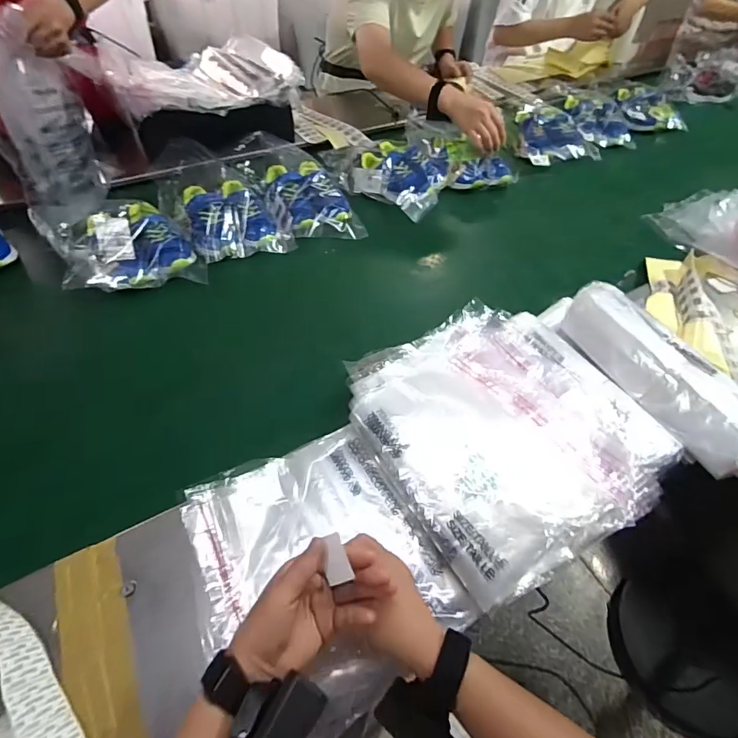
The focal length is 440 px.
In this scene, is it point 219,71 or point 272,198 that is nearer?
point 272,198

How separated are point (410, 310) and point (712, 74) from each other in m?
1.35

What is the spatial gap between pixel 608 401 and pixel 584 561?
831 mm

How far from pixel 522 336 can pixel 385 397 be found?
22.9cm

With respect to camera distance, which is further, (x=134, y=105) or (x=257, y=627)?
(x=134, y=105)

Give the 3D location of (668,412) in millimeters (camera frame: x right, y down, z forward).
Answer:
(376, 53, 550)

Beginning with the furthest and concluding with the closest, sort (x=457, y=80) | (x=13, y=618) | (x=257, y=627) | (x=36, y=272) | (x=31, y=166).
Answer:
1. (x=457, y=80)
2. (x=36, y=272)
3. (x=31, y=166)
4. (x=13, y=618)
5. (x=257, y=627)

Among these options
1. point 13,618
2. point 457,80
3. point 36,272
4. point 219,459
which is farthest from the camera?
point 457,80

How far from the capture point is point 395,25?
113.4cm

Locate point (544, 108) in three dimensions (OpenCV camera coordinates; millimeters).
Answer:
(477, -707, 1138)

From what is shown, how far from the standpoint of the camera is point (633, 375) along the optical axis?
1.915 feet

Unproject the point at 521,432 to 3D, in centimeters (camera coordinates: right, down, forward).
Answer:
(18.5, 7.5, 53.7)

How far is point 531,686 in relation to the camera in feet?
3.38

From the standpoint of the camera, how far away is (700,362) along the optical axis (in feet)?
2.01

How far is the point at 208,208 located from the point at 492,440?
0.65 metres

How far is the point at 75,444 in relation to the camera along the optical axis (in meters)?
0.93

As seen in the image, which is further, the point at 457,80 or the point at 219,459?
the point at 457,80

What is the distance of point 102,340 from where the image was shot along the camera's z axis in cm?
93.5

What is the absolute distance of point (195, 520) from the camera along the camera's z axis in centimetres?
48.8

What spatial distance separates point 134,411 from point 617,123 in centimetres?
143.7

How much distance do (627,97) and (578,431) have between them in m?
1.24

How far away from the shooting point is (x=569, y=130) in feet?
3.59

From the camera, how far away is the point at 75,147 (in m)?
0.81
